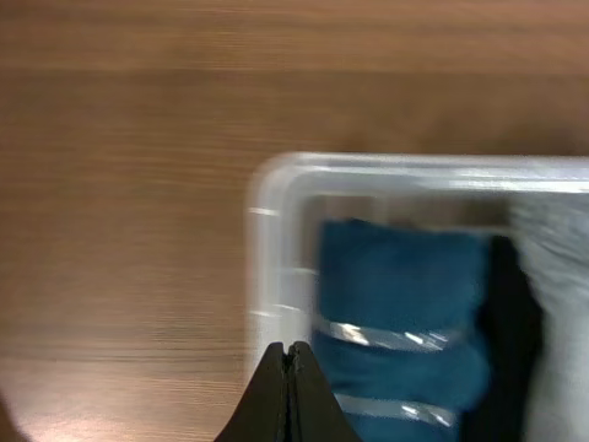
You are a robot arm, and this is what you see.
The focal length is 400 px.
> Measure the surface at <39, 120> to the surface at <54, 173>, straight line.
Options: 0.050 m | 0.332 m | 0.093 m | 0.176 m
0.050 m
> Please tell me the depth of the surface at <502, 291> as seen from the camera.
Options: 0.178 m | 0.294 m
0.294 m
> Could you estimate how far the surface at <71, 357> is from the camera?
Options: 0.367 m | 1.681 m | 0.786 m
0.367 m
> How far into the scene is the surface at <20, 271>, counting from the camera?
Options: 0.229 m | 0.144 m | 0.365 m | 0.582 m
0.365 m
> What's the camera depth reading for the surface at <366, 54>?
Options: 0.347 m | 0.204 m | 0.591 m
0.347 m
